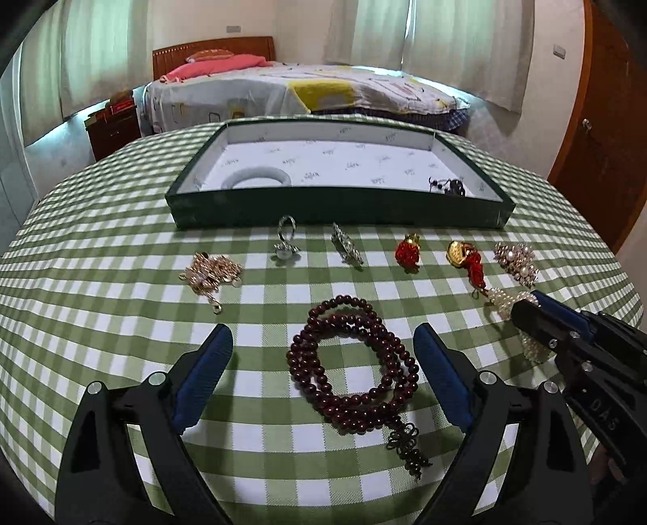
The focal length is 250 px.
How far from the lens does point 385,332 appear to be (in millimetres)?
125

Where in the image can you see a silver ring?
[286, 237]

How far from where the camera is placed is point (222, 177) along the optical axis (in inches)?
9.77

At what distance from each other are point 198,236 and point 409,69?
6.199 ft

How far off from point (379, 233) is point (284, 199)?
0.262 feet

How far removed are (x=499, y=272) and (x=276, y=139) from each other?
0.33 m

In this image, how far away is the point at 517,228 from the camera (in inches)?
9.07

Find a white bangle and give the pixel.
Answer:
(256, 178)

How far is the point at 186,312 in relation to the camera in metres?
0.14

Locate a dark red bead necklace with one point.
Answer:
(352, 360)

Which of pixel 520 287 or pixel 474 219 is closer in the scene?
pixel 520 287

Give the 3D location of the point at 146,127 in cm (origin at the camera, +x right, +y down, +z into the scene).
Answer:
(-157.8, -118.9, 156.0)

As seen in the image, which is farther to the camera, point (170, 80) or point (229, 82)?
point (170, 80)

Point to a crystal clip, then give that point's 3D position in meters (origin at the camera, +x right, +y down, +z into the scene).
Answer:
(347, 248), at (0.016, -0.008, 0.174)

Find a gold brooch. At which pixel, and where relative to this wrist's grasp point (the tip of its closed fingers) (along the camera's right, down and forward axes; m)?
(210, 272), offset (-0.075, -0.027, 0.022)

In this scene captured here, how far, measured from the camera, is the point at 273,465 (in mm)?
82

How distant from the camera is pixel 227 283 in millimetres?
153

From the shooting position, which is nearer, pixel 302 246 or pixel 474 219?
pixel 302 246

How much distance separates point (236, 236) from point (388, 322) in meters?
0.13

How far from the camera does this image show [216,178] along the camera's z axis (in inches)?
9.68

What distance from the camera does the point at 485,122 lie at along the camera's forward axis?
1213mm

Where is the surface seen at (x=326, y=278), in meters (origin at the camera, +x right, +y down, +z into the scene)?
(0.002, 0.011, 0.162)

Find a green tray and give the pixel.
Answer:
[339,210]
